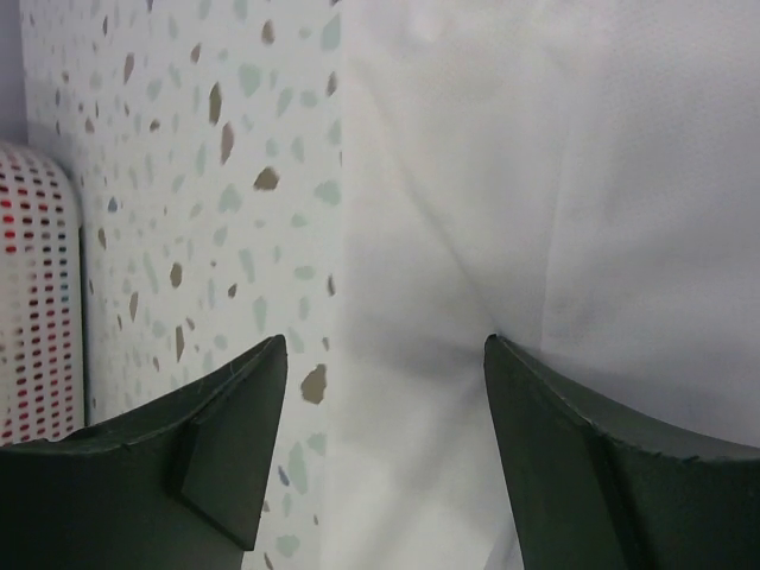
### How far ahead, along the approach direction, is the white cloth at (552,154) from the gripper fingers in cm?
3.5 cm.

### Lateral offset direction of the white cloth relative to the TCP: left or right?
Right.

